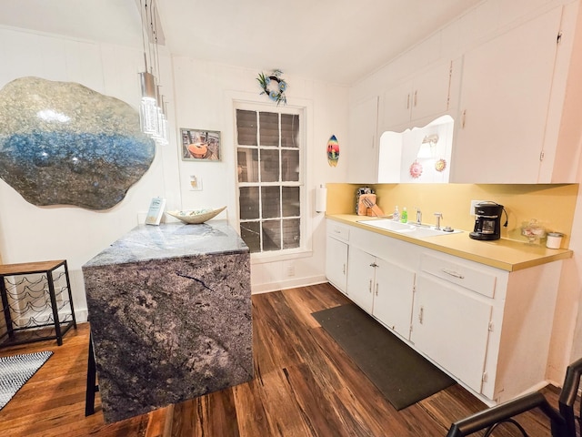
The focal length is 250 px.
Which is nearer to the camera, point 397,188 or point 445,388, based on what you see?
point 445,388

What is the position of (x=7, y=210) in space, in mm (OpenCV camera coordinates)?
(-2356, -64, 2041)

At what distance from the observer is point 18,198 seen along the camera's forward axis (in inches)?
80.5

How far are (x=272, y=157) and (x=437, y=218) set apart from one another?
1.81 metres

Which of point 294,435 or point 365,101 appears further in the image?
point 365,101

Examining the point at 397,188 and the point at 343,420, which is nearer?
the point at 343,420

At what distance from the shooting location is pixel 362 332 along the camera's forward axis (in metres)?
2.14

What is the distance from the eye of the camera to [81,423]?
135cm

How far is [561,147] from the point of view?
4.39 feet

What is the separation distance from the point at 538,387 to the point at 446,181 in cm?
157

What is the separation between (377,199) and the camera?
10.1 ft

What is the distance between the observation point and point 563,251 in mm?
1446

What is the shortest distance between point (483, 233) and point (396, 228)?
0.81m

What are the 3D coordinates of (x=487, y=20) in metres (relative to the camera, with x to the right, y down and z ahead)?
(1.27, -1.27, 1.58)

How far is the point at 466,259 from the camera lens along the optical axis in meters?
1.46

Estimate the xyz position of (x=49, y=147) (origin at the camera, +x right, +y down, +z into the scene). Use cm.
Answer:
(-199, -59, 203)

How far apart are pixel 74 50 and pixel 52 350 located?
7.95 feet

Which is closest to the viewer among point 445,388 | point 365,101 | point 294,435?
point 294,435

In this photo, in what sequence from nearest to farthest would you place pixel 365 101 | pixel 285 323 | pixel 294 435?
pixel 294 435 → pixel 285 323 → pixel 365 101

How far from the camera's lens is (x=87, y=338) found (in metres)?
2.09

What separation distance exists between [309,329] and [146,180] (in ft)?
6.70

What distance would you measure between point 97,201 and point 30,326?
1239 mm

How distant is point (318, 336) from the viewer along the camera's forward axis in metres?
2.11
